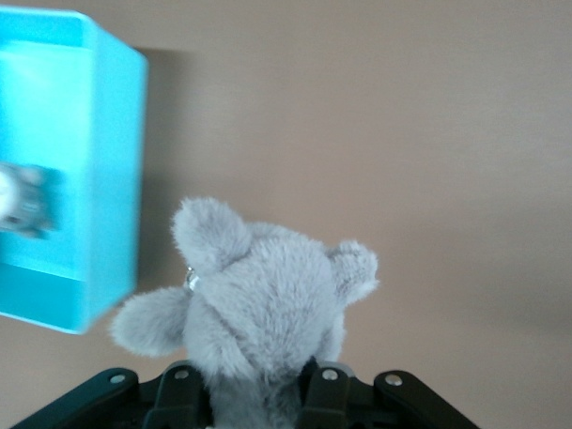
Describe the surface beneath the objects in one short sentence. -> The objects are on a plain, smooth brownish-beige surface.
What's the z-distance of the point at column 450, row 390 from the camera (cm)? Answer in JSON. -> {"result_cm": 41.9}
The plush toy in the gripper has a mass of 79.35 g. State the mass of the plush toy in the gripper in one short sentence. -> The plush toy in the gripper has a mass of 79.35 g.
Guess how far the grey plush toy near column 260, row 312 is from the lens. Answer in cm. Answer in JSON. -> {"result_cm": 12.6}
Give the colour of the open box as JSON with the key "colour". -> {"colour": "light blue"}
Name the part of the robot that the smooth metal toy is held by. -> The toy is furry plush, not smooth metal; it's between the gripper's black fingers.
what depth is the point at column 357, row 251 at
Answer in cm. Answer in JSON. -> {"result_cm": 17.1}
